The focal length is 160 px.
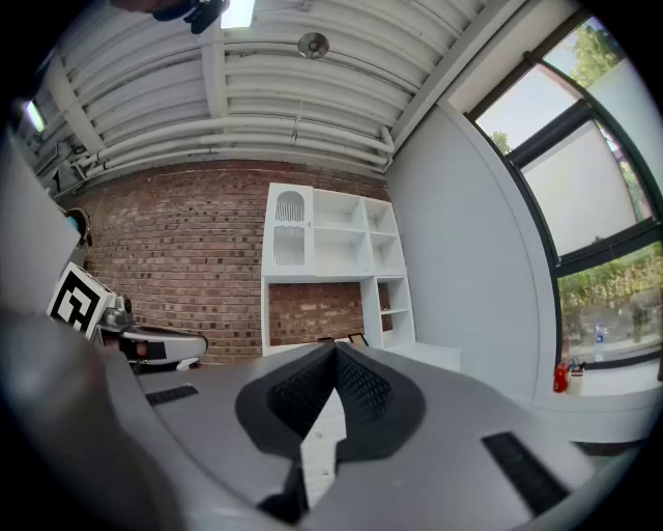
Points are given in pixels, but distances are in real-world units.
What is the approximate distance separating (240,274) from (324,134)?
1.375 meters

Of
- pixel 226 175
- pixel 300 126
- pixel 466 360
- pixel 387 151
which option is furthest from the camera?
pixel 387 151

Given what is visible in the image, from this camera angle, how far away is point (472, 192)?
809 mm

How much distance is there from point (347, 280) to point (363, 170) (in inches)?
54.55

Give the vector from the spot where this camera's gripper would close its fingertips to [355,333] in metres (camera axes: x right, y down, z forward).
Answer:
(0.171, 0.450, 1.007)

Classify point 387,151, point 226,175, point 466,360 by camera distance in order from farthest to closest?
point 387,151, point 226,175, point 466,360

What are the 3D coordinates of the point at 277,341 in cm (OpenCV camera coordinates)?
(-40.0, 53.0, 100.3)

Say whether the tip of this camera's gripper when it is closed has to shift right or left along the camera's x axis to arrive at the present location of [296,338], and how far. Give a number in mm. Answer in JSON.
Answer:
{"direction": "left", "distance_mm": 260}

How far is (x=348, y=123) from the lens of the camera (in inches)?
51.93

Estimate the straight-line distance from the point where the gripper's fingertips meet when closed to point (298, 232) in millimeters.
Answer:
886

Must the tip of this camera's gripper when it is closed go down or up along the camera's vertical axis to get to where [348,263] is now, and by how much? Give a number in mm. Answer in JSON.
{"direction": "up", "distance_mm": 73}

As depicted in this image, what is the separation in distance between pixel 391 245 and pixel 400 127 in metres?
1.356

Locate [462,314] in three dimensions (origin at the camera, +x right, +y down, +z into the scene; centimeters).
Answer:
(89.1, 33.5, 87.9)

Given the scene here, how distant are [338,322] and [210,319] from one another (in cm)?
93.5

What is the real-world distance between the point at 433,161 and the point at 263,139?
1521mm

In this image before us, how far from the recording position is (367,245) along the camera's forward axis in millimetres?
1091

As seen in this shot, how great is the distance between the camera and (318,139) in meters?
1.255

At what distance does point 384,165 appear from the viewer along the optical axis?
1546 millimetres

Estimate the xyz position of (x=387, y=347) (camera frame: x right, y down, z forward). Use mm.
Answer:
(365, 552, 959)

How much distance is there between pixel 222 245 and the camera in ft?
3.436

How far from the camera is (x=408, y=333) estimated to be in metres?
1.030

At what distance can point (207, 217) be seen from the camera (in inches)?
41.66

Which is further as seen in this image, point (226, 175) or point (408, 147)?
point (408, 147)

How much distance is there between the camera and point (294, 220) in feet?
3.084

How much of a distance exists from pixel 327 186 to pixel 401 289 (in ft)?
3.963

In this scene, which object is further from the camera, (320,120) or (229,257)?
(320,120)

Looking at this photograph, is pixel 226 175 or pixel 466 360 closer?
pixel 466 360
